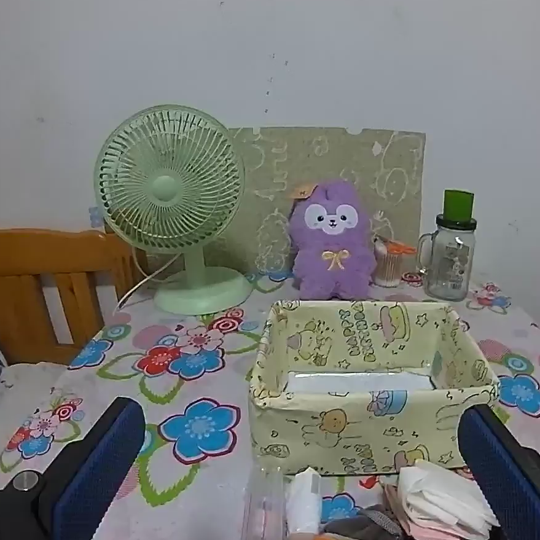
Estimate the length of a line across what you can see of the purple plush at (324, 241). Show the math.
True size ≈ 13.4 cm
Opposite edges: (293, 244), (371, 237)
Size in pixels = sqrt((371 - 293)^2 + (244 - 237)^2) = 78 px
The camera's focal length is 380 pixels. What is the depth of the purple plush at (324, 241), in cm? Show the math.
Distance from the camera = focal length * true size / size in pixels = 380 * 13.4 / 78 = 65.3 cm
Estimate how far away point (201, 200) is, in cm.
49.1
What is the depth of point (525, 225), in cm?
72.1
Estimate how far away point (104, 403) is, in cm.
38.6
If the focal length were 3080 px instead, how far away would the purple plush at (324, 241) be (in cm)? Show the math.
Distance from the camera = focal length * true size / size in pixels = 3080 * 13.4 / 78 = 529.1 cm
